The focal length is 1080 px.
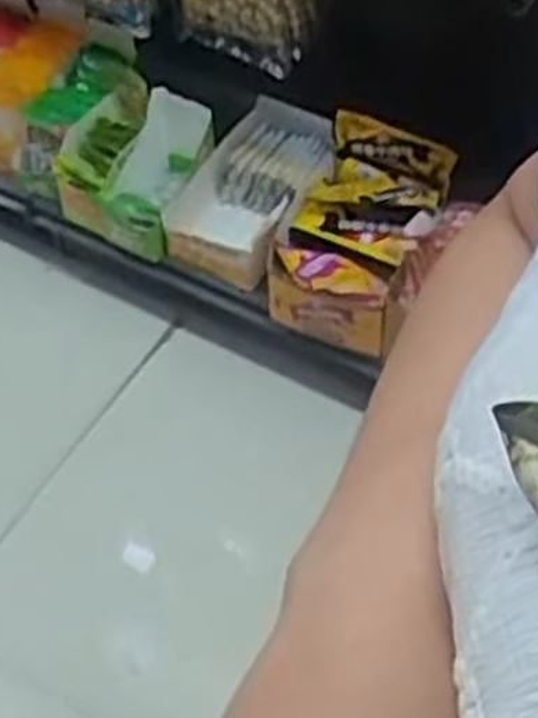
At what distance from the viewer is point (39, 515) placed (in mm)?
1376

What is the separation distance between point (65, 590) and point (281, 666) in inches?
43.60

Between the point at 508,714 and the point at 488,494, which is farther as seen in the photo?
the point at 488,494

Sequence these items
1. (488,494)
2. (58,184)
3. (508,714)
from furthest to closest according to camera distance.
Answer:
(58,184) > (488,494) > (508,714)

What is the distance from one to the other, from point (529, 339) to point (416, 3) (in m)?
1.192

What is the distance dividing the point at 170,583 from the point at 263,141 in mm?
621

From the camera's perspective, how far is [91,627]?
4.322 feet

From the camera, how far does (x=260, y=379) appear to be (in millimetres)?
1556

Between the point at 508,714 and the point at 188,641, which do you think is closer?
the point at 508,714

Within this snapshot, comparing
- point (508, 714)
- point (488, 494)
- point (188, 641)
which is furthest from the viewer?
point (188, 641)

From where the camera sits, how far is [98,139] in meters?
1.507

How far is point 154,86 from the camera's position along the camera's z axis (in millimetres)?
1471

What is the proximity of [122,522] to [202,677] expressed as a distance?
22.6cm

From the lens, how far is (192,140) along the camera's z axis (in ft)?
5.123

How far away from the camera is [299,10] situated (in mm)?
1297

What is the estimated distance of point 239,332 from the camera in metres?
1.501

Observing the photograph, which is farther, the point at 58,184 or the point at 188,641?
the point at 58,184

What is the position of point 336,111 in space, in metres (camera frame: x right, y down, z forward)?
(0.089, -0.324, 1.422)

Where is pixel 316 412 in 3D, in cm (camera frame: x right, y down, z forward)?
(6.8, 7.8, 155.2)

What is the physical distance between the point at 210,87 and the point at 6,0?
1.109ft

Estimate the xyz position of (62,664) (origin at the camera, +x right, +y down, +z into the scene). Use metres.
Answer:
(-0.244, 0.363, 1.284)

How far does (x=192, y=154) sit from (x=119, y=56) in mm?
179

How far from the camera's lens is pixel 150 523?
141.3cm
